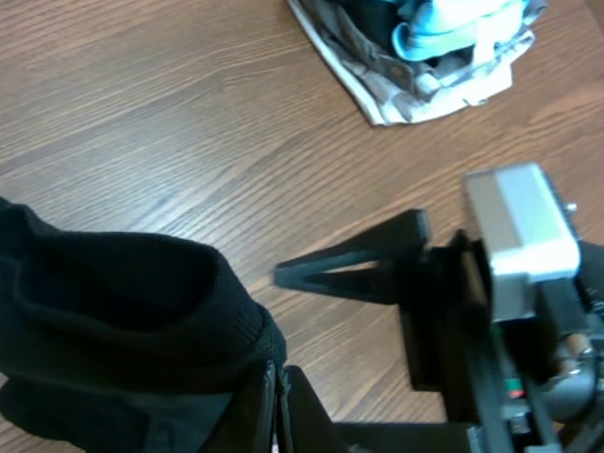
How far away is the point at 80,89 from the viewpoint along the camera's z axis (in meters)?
0.419

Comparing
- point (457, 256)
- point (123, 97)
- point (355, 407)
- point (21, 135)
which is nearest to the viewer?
point (457, 256)

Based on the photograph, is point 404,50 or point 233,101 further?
point 233,101

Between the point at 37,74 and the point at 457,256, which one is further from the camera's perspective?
the point at 37,74

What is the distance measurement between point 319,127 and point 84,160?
10.27 inches

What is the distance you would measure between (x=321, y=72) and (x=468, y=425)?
0.456 m

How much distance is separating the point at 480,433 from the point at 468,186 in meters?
0.085

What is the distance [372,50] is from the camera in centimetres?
47.4

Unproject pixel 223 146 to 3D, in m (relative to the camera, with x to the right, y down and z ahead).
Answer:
(-0.086, -0.087, 0.464)

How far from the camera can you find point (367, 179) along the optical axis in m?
0.525

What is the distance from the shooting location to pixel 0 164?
381mm

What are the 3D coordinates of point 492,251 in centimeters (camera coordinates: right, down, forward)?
(5.7, 0.7, 13.2)

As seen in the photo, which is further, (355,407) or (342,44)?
(342,44)

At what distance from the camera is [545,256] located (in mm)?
127

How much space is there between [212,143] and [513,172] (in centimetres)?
36.6

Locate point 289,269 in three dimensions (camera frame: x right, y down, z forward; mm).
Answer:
(-6, 21, 210)

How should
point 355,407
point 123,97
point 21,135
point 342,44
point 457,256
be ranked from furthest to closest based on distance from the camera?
1. point 342,44
2. point 355,407
3. point 123,97
4. point 21,135
5. point 457,256

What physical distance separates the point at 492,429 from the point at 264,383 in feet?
0.359

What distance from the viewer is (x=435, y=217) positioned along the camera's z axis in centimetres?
55.3

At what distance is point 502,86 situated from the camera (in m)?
0.598

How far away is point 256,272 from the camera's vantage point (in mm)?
454

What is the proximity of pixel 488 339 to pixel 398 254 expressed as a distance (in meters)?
0.054

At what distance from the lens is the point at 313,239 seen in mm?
485
